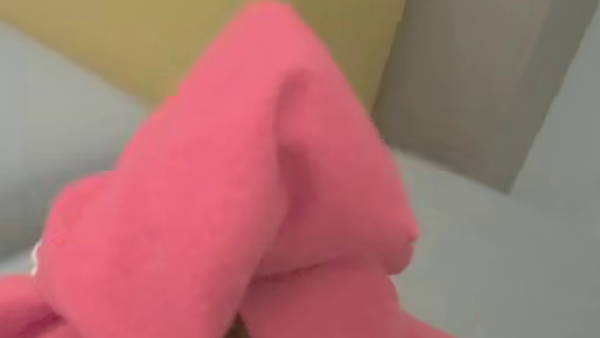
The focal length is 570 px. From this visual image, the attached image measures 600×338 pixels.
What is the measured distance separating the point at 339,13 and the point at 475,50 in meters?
0.23

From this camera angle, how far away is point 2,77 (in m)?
0.72

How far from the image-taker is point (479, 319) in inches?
17.22

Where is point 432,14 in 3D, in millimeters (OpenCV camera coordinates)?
(181, -216, 898)

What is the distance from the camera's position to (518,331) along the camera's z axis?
1.436 feet

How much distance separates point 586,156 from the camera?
1.02 meters

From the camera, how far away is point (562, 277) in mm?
524

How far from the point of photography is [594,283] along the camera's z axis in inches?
20.92

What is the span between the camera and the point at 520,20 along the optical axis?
839 mm

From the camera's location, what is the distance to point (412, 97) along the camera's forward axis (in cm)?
94.2

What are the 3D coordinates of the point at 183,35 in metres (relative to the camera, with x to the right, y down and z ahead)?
(-0.153, -0.175, 0.761)

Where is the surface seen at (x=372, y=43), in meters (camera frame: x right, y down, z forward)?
(0.094, -0.168, 0.842)

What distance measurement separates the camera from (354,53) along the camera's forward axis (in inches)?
31.86
